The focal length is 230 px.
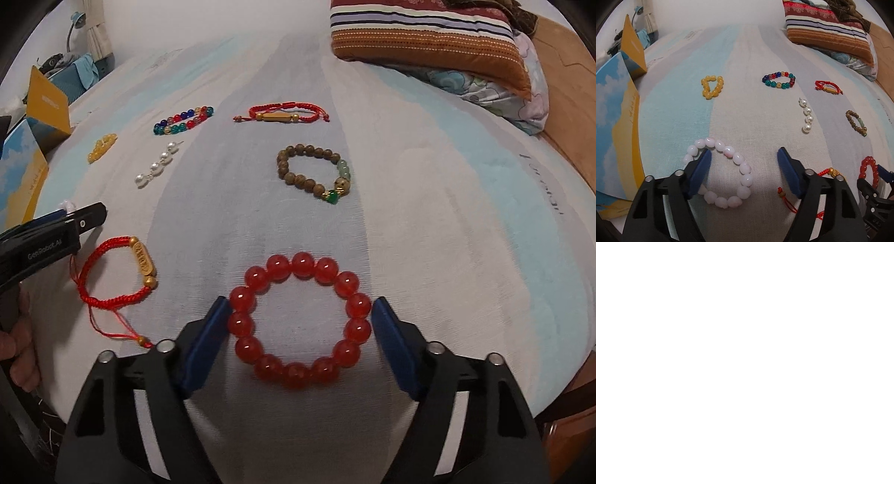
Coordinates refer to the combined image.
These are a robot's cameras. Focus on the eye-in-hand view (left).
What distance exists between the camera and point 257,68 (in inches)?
15.90

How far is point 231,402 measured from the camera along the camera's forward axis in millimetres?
83

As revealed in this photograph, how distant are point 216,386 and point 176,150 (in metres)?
0.197

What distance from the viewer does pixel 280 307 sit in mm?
111

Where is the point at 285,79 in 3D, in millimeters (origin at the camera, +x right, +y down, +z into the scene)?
(-33, -295, 335)

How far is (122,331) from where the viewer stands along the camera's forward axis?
3.57 inches

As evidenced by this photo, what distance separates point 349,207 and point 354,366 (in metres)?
0.098

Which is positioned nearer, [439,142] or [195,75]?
[439,142]

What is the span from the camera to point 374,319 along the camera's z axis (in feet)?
0.343

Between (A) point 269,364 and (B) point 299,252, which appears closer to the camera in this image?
(A) point 269,364

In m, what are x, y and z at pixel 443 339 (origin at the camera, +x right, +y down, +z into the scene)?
(0.076, 0.053, 0.101)

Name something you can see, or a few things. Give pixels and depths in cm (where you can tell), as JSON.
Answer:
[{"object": "brown wooden bracelet", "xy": [313, 173]}, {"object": "red bead bracelet", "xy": [300, 321]}, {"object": "gold charm", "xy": [142, 260], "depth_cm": 11.4}]

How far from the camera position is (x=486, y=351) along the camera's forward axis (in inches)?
3.68

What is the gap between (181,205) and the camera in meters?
0.143

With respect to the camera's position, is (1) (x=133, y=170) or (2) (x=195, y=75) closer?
(1) (x=133, y=170)

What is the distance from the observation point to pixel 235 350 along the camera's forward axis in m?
0.095

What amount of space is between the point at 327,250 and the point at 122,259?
0.135 meters

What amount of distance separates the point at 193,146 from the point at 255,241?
0.129 metres
